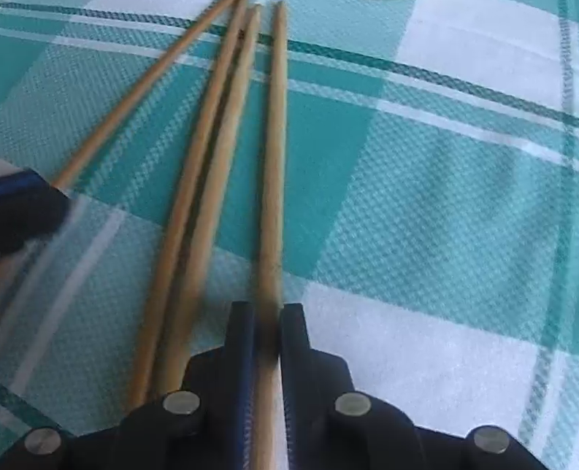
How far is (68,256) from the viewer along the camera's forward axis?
0.473 feet

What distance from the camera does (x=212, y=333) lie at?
132mm

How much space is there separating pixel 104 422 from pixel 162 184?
0.085m

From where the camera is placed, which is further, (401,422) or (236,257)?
(236,257)

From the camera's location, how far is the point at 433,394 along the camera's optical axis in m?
0.121

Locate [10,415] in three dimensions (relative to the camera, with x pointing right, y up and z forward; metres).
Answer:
(-0.091, -0.063, 0.120)

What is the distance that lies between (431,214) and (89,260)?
4.59 inches

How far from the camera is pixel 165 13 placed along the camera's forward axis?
0.199 metres

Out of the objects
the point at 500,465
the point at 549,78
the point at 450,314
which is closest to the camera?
the point at 500,465

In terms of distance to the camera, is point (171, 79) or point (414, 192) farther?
point (171, 79)

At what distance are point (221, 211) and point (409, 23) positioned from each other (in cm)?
12.4

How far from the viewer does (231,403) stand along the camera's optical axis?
3.22 inches

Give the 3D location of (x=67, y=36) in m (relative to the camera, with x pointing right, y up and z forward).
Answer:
(-0.118, 0.104, 0.200)

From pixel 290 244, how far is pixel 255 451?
0.214 feet

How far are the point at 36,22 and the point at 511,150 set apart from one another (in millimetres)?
254

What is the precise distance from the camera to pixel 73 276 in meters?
0.141

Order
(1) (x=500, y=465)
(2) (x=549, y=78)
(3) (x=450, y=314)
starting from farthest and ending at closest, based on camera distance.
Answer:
(2) (x=549, y=78)
(3) (x=450, y=314)
(1) (x=500, y=465)

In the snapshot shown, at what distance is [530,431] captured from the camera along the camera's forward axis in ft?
0.369

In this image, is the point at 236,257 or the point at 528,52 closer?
the point at 236,257

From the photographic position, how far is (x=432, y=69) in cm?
17.2

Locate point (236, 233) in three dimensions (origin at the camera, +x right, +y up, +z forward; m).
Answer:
(-0.017, 0.001, 0.146)

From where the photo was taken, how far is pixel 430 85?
16.9 centimetres
